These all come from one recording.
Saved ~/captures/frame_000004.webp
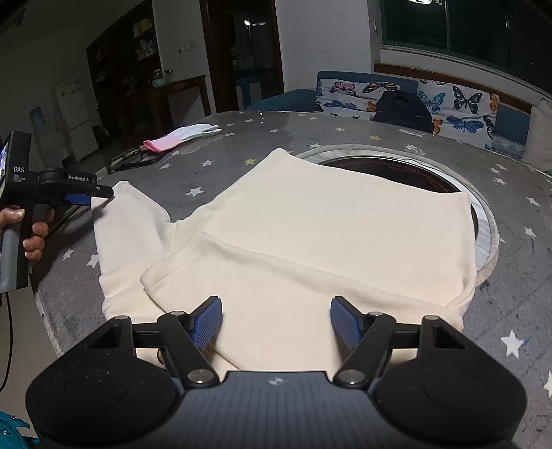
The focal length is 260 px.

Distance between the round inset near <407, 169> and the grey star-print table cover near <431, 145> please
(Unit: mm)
around 147 mm
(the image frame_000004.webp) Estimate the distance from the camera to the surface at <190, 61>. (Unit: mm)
around 2186 mm
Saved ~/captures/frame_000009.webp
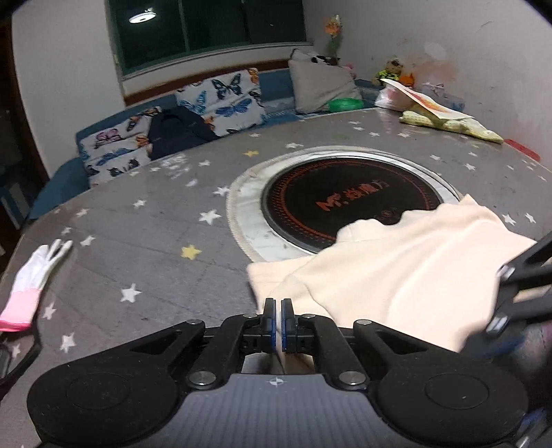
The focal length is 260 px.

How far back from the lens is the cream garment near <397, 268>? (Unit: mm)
around 188 mm
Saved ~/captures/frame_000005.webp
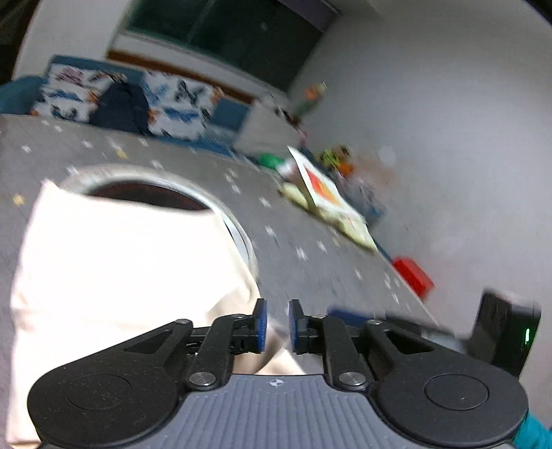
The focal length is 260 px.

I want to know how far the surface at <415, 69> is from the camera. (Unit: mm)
around 1519 mm
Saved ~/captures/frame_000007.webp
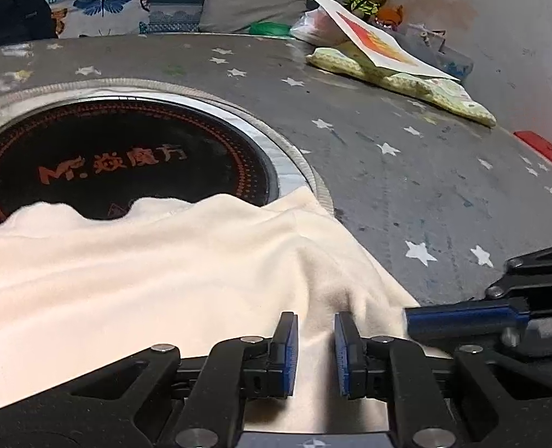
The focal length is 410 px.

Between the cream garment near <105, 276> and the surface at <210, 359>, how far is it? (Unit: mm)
around 88 mm
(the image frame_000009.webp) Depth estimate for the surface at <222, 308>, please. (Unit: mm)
around 196 mm
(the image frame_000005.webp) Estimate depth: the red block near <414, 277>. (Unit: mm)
around 1276 mm
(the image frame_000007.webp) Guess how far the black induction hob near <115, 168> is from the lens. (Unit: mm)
around 267 mm
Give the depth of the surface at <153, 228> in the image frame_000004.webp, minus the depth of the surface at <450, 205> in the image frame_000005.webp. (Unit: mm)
-1121 mm
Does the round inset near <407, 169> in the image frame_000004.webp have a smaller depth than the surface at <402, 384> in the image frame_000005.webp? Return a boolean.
false
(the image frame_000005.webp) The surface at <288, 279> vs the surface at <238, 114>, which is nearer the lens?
the surface at <288, 279>
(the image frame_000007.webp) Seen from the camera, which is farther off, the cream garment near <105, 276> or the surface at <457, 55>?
the surface at <457, 55>
